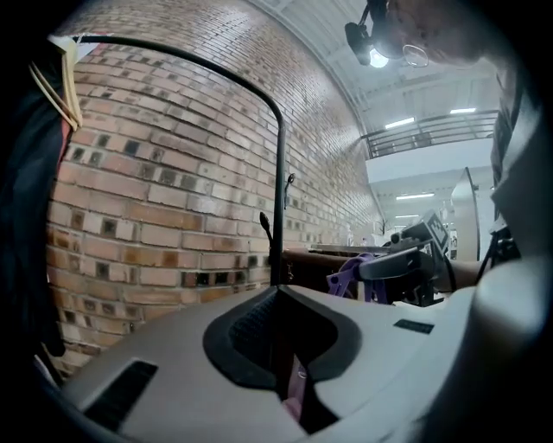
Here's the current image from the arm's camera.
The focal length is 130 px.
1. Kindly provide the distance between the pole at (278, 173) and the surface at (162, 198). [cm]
Close to 35.2 centimeters.
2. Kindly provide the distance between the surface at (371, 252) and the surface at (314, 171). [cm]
Close to 65.9 centimeters.
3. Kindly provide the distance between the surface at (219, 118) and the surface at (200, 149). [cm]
Close to 17.9 centimeters.
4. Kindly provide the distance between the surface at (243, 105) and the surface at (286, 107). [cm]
Close to 39.2 centimeters.
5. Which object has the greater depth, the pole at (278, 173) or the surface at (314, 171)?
The surface at (314, 171) sits farther back.
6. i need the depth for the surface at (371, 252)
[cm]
Approximately 53.5 centimeters.
